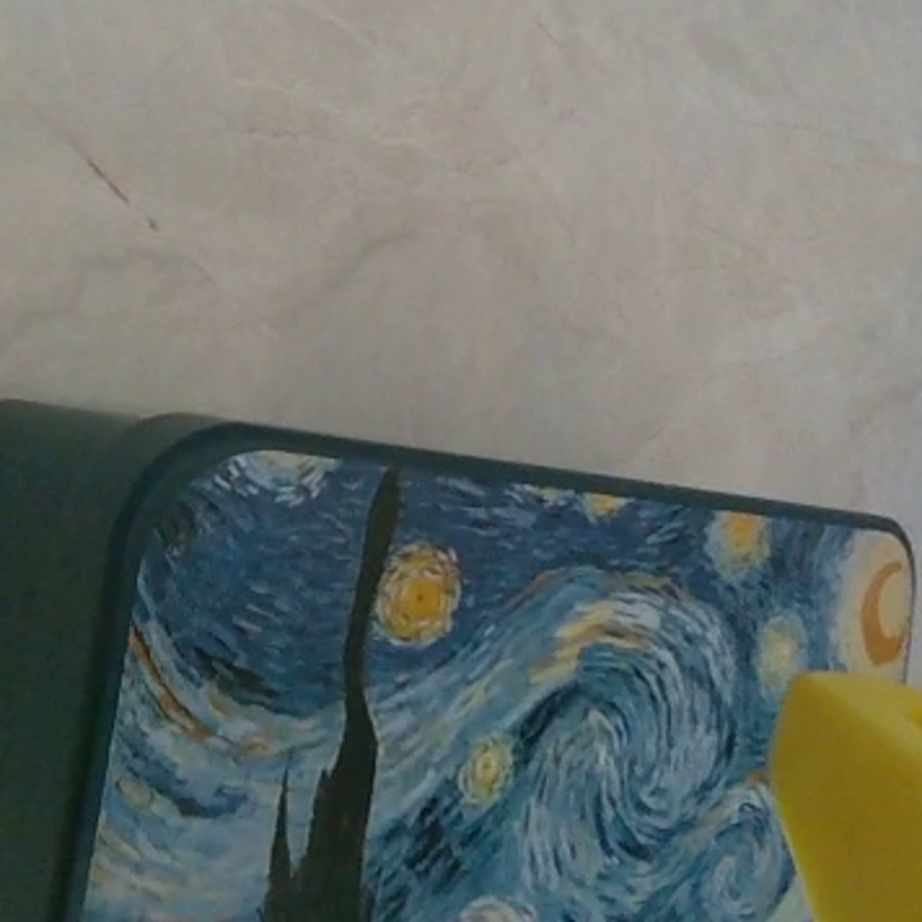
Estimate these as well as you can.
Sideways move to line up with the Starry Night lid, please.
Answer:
1.3 cm right
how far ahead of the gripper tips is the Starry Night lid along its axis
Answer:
2.5 cm
